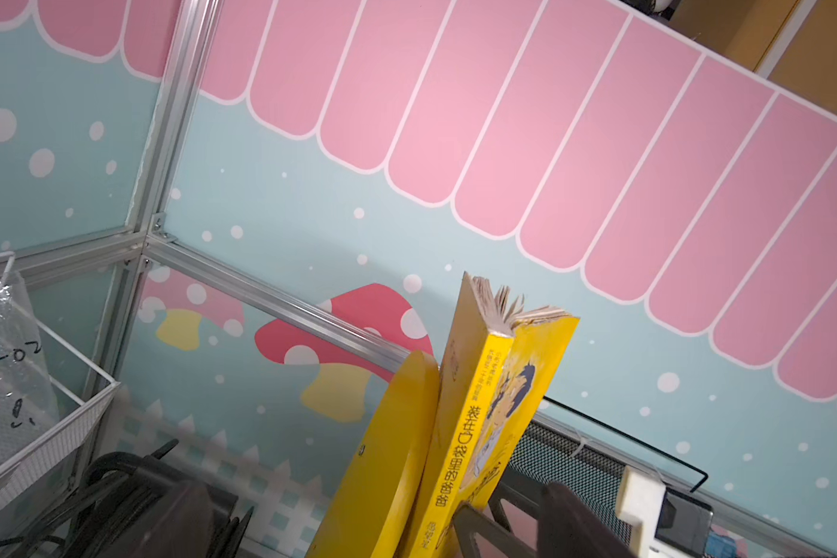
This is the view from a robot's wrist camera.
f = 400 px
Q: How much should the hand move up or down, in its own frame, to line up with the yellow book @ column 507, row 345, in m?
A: Go 0.027 meters down.
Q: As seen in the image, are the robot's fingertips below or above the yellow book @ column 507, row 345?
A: The robot's fingertips appear below the yellow book @ column 507, row 345 in the image.
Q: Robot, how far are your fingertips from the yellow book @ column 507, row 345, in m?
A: Looks like 0.123 meters.
